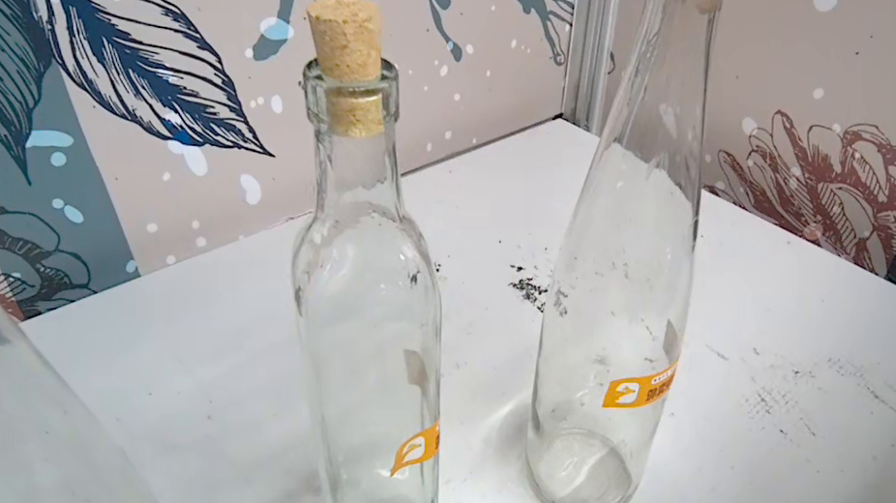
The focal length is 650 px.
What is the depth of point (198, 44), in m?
0.524
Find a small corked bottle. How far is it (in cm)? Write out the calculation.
Pixel: (369, 306)
Endpoints: (297, 306), (436, 287)
Size in the image = √((436 − 297)² + (306 − 287)²) = 140 px
Real size ≈ 5.1 cm
Depth = focal length × real size / size in the image = 650 × 5.1 / 140 = 23.7 cm
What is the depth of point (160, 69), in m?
0.510
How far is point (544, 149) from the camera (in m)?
0.774
